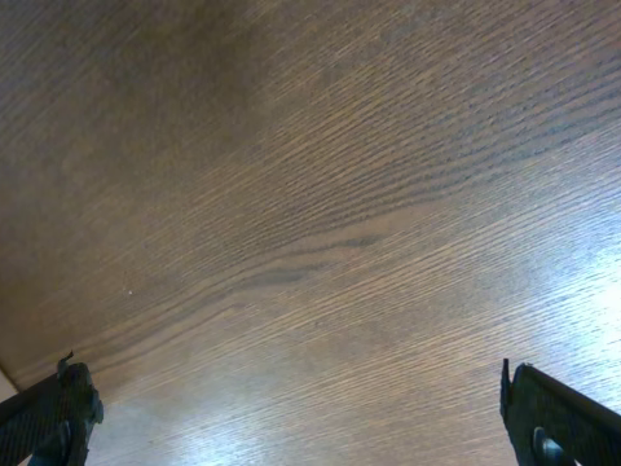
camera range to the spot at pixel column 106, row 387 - 12.7 in
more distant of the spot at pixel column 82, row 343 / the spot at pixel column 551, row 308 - The spot at pixel column 82, row 343
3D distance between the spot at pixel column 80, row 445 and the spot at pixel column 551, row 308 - 9.2 in
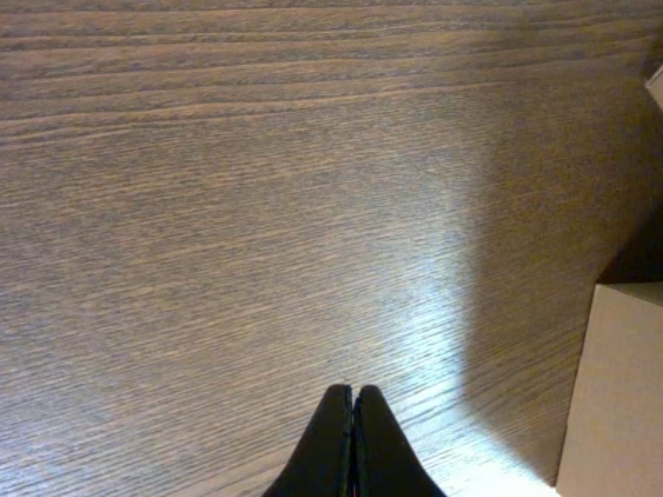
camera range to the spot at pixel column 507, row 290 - 8.6 in
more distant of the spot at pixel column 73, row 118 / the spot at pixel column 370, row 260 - The spot at pixel column 370, row 260
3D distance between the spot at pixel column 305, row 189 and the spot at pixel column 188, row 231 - 1.8 in
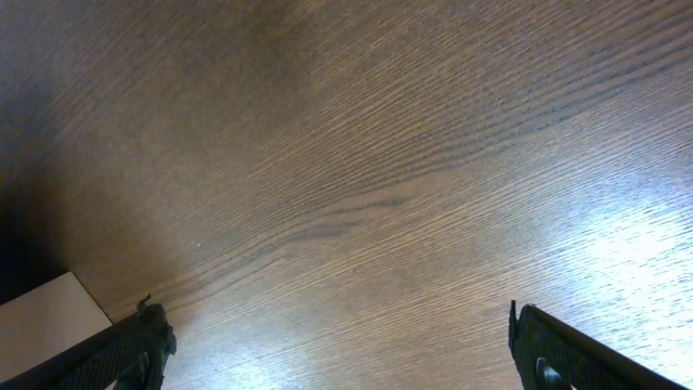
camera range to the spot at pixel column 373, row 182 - 9.6 in
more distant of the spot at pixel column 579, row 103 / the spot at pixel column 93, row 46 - The spot at pixel column 93, row 46
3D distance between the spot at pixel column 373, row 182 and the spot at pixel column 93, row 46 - 9.2 in
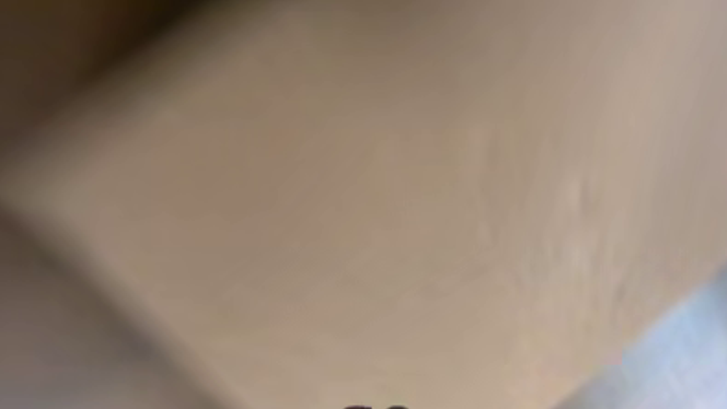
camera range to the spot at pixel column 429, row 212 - 10.0 in
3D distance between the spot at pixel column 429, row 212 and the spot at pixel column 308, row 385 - 3.6 in
